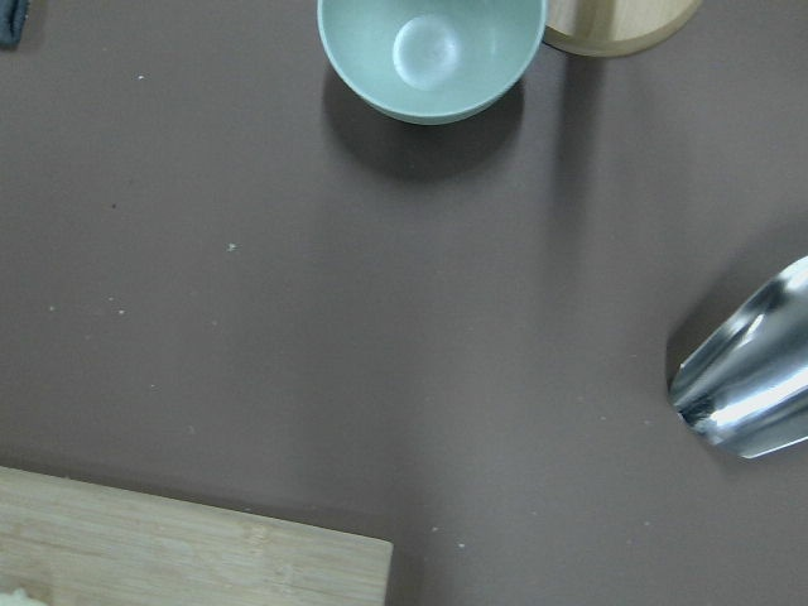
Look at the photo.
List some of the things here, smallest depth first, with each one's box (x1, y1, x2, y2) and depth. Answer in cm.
- shiny metal scoop: [670, 258, 808, 458], 33.4 cm
- wooden cutting board: [0, 467, 391, 606], 36.5 cm
- light green bowl: [318, 0, 547, 125], 38.2 cm

